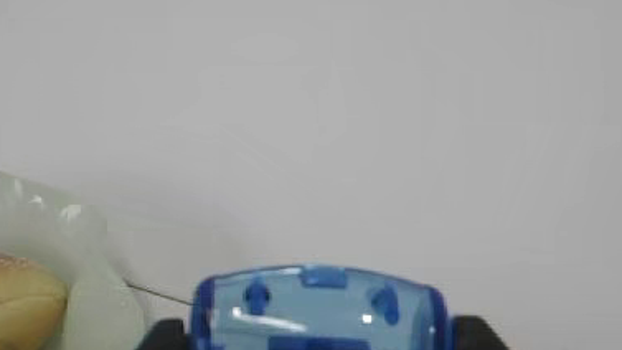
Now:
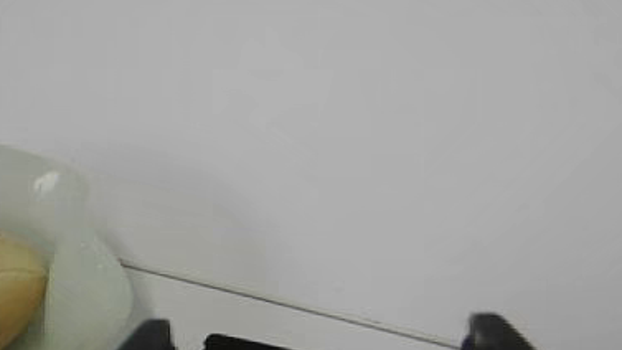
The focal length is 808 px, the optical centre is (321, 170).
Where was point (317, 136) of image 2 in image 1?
[308, 174]
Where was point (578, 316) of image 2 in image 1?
[528, 349]
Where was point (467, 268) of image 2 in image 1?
hidden
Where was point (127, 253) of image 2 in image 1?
[134, 275]
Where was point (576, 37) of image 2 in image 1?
[544, 90]
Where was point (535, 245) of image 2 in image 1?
[496, 284]
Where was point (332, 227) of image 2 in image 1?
[318, 260]
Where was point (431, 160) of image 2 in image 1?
[409, 202]
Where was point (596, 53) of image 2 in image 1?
[561, 107]
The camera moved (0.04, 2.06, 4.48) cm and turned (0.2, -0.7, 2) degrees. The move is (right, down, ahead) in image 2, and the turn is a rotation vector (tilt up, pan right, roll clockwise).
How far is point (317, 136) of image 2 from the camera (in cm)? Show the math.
In image 1: (308, 174)
Lens distortion: small
Corrected for the turn = (308, 174) rotated by (-0.2, 0.7, -2) degrees = (318, 177)
Disparity in y = 177 - 136 = 41 px
Pixels from centre = 177 - 170 = 7 px
Depth = (focal length · move down - pixels from centre · move ahead) / disparity = (808 · 2.06 - 7 · 4.48) / 41 = (1664.48 - 31.36) / 41 = 1633.12 / 41 = 39.8 cm
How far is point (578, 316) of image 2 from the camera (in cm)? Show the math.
In image 1: (528, 349)
Lens distortion: small
Corrected for the turn = (528, 349) rotated by (-0.2, 0.7, -2) degrees = (545, 345)
Disparity in x = 545 - 578 = -33 px
Pixels from centre = 545 - 321 = 224 px
Depth = (focal length · move right - pixels from centre · move ahead) / disparity = (808 · 0.04 - 224 · 4.48) / (-33) = (32.32 - 1003.52) / (-33) = -971.2 / (-33) = 29.4 cm
